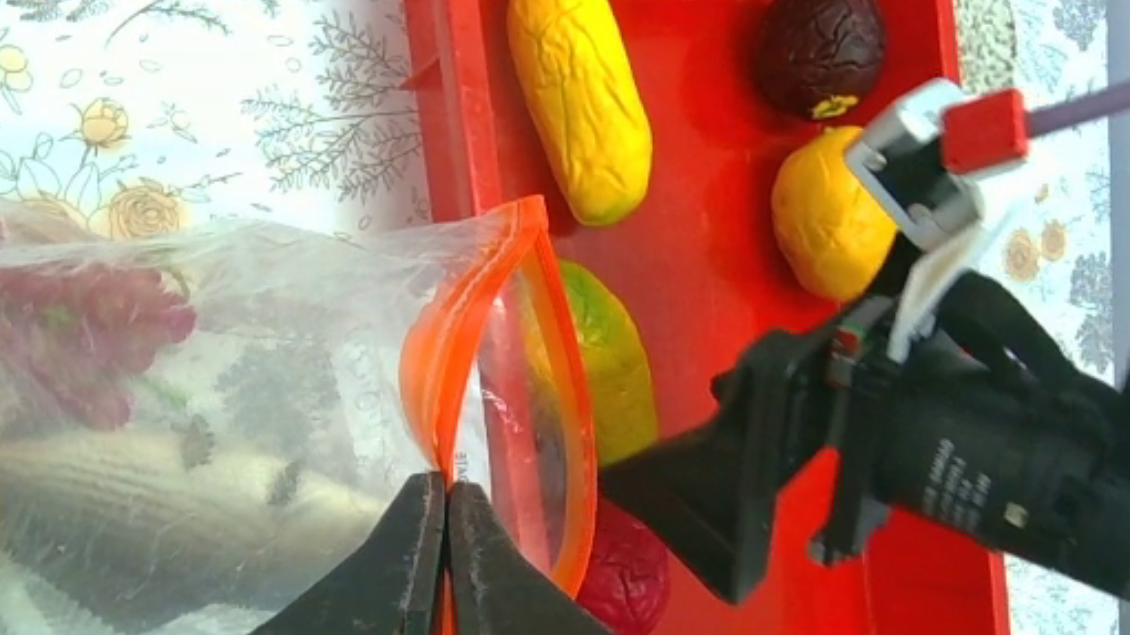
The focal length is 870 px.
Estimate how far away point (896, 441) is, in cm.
27.4
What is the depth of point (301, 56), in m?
0.370
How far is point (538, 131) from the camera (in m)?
0.401
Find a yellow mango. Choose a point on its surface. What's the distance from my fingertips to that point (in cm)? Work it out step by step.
Where the fingertips would meet: pixel (445, 500), depth ≈ 14.9 cm
Yellow mango: pixel (567, 43), depth ≈ 37.6 cm
Forward = object depth - fingertip depth = 37.6 - 14.9 = 22.7 cm
Right of the fingertips ≈ 5.1 cm
Down from the fingertips ≈ -17.1 cm
Total distance = sqrt(forward^2 + right^2 + down^2) = sqrt(22.7^2 + 5.1^2 + (-17.1)^2) = 28.9 cm
